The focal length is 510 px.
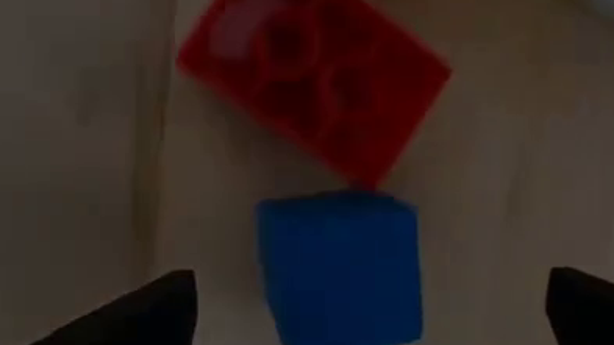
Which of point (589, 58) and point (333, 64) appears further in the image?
point (589, 58)

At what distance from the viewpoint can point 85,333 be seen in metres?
0.07

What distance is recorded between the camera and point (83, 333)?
7.3 centimetres

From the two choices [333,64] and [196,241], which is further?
[196,241]

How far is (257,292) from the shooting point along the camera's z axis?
0.13m

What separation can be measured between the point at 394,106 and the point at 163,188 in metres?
0.06

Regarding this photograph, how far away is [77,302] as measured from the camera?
0.12m

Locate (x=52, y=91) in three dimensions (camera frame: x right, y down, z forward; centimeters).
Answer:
(-5.7, -1.8, 11.7)

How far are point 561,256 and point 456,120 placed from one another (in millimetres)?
56

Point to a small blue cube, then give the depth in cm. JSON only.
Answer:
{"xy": [338, 275], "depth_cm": 10.4}

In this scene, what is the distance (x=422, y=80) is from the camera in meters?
0.11

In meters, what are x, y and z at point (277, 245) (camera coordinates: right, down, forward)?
(-0.006, 0.015, 0.103)

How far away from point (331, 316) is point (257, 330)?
0.04 meters

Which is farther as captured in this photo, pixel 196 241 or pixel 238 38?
pixel 196 241

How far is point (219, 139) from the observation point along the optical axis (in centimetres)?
12.6

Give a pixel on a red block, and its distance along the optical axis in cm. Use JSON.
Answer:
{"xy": [313, 55], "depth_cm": 10.5}

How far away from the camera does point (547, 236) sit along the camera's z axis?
149 mm

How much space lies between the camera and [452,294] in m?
0.14

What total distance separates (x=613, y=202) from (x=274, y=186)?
0.11 meters
